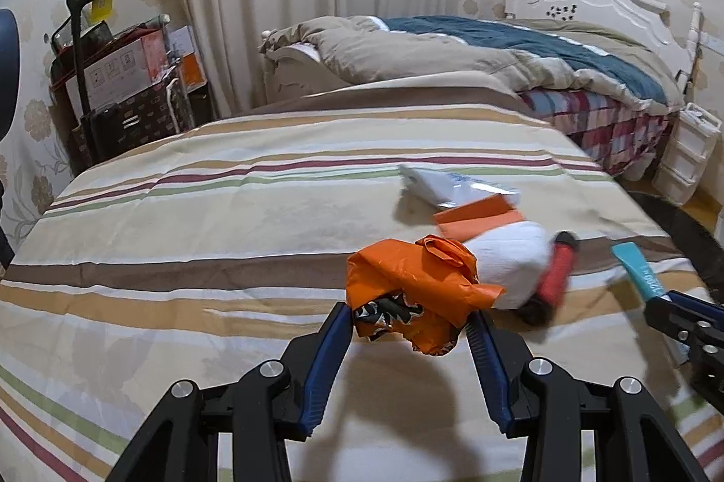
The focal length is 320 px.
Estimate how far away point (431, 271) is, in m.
0.11
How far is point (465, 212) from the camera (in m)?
0.20
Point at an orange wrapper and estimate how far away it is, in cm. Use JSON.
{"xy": [433, 275], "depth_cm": 10.5}
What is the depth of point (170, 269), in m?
0.18
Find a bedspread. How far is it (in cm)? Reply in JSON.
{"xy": [201, 249], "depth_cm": 20.0}
